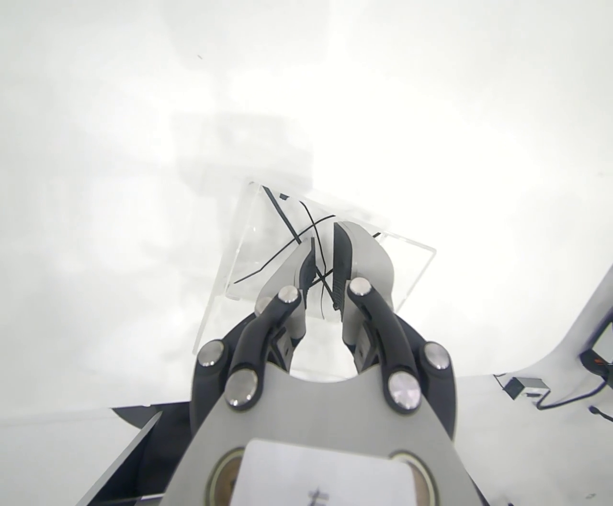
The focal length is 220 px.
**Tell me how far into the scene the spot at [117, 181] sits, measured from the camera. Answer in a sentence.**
The spot at [117, 181] lies at roughly 11.1 cm from the camera.

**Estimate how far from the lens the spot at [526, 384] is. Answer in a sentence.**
The range from the camera to the spot at [526, 384] is 145.7 cm.

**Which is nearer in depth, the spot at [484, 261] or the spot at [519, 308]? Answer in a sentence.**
From the camera's viewpoint, the closer of the spot at [484, 261] and the spot at [519, 308] is the spot at [484, 261].

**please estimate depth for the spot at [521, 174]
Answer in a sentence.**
Along the camera's viewing axis, the spot at [521, 174] is 14.3 cm out.

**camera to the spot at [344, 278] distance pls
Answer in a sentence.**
In camera coordinates, the spot at [344, 278] has a depth of 10.5 cm.

